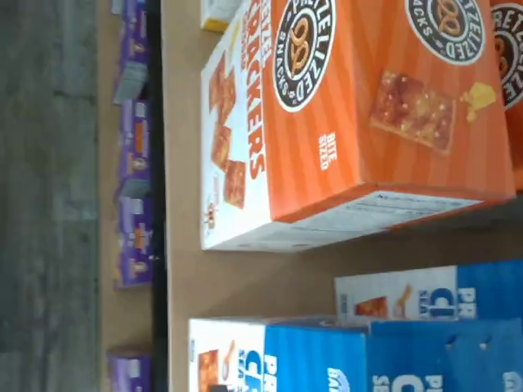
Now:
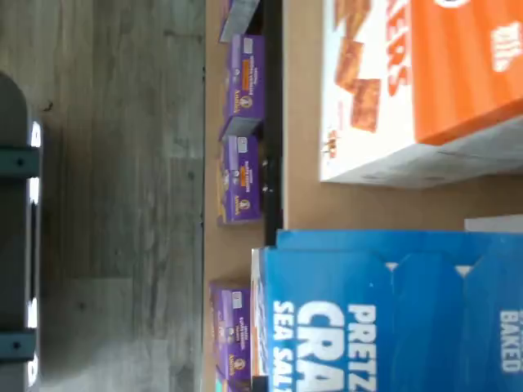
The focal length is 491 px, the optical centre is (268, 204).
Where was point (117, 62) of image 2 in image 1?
[2, 124]
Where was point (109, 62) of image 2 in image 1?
out of view
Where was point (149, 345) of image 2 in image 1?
out of view
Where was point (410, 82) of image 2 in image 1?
[266, 168]
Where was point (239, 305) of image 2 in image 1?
[136, 374]
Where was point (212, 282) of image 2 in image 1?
[108, 352]
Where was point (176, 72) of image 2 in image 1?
[67, 133]
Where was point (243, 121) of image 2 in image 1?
[137, 183]
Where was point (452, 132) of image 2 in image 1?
[298, 214]
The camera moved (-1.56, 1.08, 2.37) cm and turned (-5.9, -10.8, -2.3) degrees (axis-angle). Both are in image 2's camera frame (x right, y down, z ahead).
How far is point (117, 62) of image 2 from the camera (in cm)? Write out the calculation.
Match in image 1: (2, 124)
Lens distortion: small
With the camera's turn undone = (2, 124) rotated by (5.9, 10.8, 2.3) degrees = (112, 71)
Disparity in y = 71 - 62 = 9 px, too small to triangulate
Depth by eye: about 103.1 cm
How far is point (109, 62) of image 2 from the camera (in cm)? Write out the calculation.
Match in image 1: out of view, so can't triangulate
Depth by eye: about 102.8 cm
